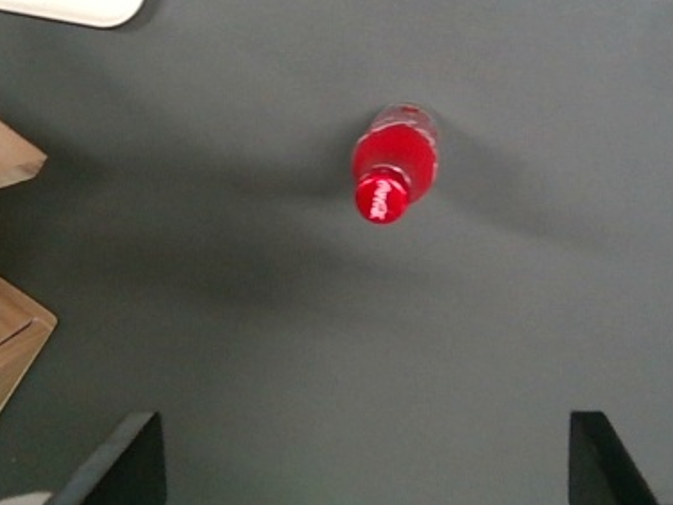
Where along the depth axis is the point at (448, 95), counting from the camera (mm)? Use a full sentence.
The estimated depth of the point at (448, 95) from the camera is 508 mm.
How far back from the lens is the bottle (mm)? Use a full sentence. Don't guess: give 'n/a' if it isn't shown.
Looking through the camera, the bottle is about 362 mm away.
Work out how far the point at (323, 355) is from the camera's viewpoint. [mm] Use a full sentence.
The depth of the point at (323, 355) is 599 mm.
